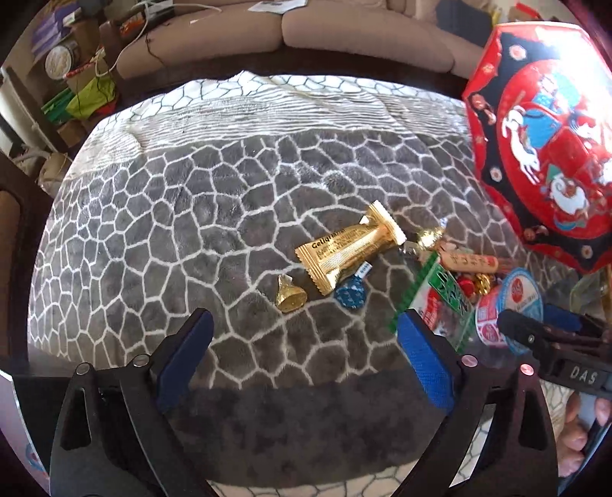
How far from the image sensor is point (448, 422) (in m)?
0.041

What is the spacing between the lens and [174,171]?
0.693 feet

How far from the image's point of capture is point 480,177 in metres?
0.224

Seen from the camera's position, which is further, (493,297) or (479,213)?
(479,213)

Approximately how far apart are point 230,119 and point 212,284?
7.58 inches

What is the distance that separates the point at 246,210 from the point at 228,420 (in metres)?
0.172

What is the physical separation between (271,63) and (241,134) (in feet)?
2.028

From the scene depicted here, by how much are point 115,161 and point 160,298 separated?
20.6 cm

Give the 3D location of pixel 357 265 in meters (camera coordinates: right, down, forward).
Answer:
(0.039, 0.014, 0.171)

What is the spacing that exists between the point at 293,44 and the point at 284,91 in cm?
53.4

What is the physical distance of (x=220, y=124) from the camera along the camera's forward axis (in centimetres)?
23.8

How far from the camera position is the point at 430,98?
289mm

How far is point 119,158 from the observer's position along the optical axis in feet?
0.718

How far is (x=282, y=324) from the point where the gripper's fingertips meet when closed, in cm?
4.2

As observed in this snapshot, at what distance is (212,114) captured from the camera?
0.805 ft

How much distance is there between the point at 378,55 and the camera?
0.578m

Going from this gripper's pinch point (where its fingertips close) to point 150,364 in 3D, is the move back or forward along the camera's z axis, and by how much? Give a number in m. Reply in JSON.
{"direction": "back", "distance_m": 0.068}

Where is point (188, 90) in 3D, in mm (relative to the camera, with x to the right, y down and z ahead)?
(-173, -234, 266)

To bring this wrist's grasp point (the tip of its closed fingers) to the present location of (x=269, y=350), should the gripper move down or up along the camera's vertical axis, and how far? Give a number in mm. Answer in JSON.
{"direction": "down", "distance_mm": 40}

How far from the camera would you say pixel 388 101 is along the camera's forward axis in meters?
0.271

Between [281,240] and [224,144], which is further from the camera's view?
[224,144]

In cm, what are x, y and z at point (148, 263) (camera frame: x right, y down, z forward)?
(-13.7, 1.5, 17.4)

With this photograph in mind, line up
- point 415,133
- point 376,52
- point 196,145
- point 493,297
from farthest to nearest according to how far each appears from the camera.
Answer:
point 376,52, point 415,133, point 196,145, point 493,297

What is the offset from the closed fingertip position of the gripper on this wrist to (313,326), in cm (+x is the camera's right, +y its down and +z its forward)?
(0.7, 2.3, 3.3)

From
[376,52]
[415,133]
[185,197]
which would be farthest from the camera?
[376,52]

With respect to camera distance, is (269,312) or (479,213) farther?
(479,213)

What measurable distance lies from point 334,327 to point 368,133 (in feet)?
0.682
